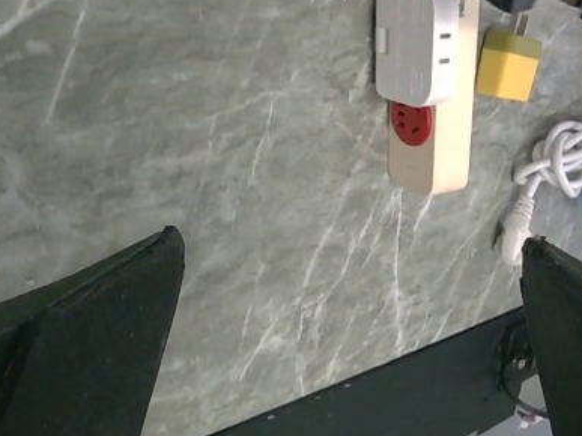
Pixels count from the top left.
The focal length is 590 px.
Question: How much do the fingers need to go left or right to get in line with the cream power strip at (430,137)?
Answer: 3.7 centimeters to the right

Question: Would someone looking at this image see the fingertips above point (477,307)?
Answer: yes

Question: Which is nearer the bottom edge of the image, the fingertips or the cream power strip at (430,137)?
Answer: the fingertips

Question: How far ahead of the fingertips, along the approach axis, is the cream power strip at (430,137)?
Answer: 15.5 centimeters

